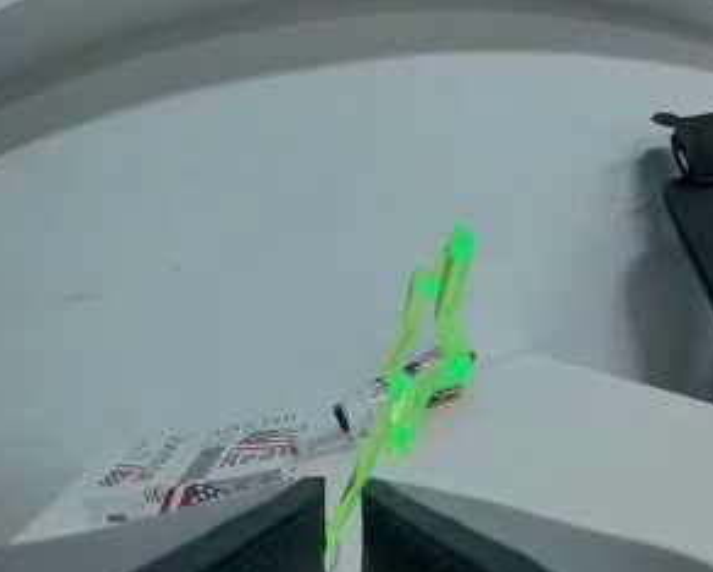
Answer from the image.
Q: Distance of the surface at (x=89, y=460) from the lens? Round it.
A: The surface at (x=89, y=460) sits about 50 centimeters away.
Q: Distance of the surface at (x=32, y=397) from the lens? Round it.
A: The surface at (x=32, y=397) sits about 48 centimeters away.
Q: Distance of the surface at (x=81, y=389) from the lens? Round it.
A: The surface at (x=81, y=389) sits about 50 centimeters away.
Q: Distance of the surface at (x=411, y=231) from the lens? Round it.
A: The surface at (x=411, y=231) sits about 60 centimeters away.
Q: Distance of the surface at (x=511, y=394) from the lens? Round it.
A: The surface at (x=511, y=394) sits about 48 centimeters away.
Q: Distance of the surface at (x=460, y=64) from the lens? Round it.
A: The surface at (x=460, y=64) sits about 63 centimeters away.
